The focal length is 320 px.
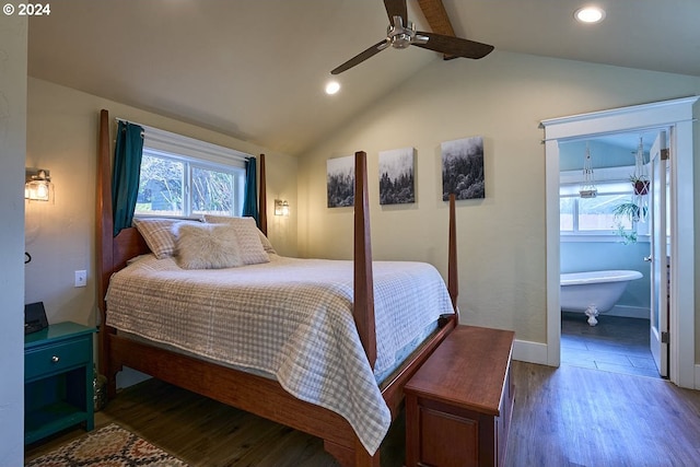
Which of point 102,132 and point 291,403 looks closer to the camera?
point 291,403

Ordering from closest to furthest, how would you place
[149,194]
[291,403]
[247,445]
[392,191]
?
[291,403] → [247,445] → [149,194] → [392,191]

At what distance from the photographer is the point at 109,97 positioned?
8.13 ft

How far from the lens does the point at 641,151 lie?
13.6 feet

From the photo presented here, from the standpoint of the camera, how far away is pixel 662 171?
2758mm

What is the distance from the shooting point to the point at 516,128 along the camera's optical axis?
123 inches

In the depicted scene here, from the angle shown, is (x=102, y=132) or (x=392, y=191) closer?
(x=102, y=132)

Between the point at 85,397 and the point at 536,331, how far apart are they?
3.58 metres

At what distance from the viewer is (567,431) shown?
1.95 m

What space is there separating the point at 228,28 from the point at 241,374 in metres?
2.36

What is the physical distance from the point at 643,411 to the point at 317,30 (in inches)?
146

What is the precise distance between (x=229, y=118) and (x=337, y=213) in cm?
168

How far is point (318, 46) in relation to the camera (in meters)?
2.86

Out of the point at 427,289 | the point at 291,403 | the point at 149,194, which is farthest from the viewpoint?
the point at 149,194

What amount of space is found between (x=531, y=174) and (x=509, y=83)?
3.07ft

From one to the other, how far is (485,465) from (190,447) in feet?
5.21

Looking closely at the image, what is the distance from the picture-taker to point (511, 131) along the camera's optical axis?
3.14 metres

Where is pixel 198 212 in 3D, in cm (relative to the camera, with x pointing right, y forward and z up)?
(-153, 322, 21)

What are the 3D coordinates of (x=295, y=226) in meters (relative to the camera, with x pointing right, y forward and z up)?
(-0.75, 4.44, 0.09)

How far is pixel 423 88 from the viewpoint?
3.61 meters

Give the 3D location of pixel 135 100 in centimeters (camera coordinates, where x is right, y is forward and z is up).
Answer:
(-174, 258, 108)

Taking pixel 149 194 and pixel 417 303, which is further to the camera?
pixel 149 194

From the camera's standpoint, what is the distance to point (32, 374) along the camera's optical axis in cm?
176
